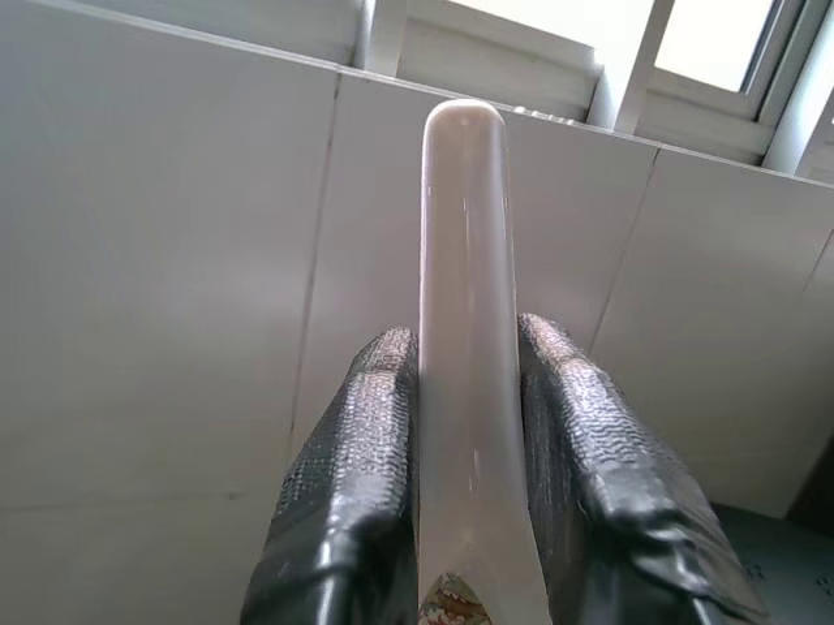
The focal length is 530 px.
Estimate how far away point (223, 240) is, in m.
0.256
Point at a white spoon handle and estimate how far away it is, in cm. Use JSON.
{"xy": [464, 352], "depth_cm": 8.8}
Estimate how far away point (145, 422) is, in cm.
28.7
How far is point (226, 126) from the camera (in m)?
0.234
